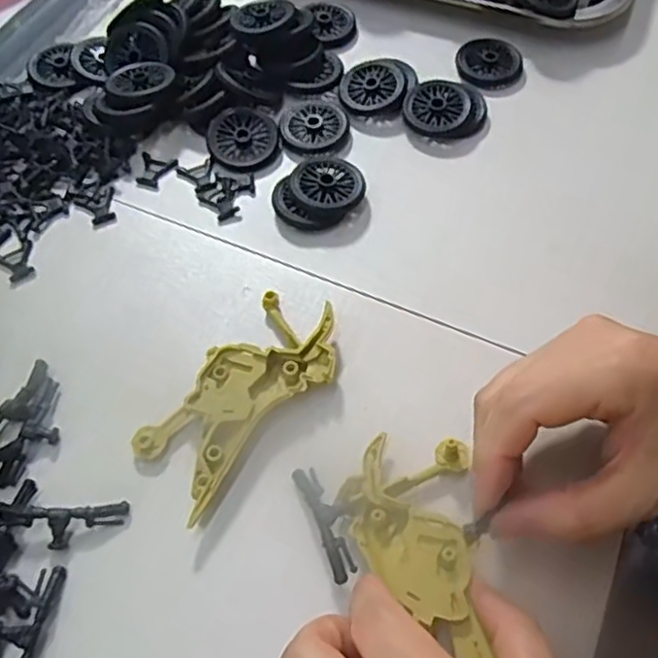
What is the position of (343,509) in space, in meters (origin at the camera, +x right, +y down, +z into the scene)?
(0.005, 0.069, 0.258)

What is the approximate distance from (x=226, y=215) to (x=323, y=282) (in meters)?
0.065

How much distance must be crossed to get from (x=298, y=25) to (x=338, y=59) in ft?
0.098

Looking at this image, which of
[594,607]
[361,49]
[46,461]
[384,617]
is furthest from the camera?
[361,49]

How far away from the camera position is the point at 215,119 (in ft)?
1.205

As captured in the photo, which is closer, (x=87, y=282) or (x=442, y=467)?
(x=442, y=467)

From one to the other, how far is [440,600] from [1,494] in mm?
179

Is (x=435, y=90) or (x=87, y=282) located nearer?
(x=87, y=282)

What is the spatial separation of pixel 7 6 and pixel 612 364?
0.432 m

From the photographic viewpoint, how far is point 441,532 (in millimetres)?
248

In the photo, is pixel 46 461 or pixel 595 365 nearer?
pixel 595 365

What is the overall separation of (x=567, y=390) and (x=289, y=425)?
0.120 metres

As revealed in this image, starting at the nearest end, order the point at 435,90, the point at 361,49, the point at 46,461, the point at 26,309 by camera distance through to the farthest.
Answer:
the point at 46,461, the point at 26,309, the point at 435,90, the point at 361,49

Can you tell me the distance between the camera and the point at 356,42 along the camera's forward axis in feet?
1.346

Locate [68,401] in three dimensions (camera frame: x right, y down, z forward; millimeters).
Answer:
(-114, 32, 298)

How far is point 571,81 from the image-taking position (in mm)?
392

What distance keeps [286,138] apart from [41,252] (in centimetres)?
14.0

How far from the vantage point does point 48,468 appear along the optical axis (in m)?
0.283

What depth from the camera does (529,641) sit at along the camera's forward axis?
213mm

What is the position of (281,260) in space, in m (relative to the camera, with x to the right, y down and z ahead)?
(-0.023, -0.034, 0.332)

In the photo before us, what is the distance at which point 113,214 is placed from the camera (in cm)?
35.0

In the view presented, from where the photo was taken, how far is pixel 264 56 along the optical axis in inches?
16.01

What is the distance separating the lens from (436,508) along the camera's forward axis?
0.883ft
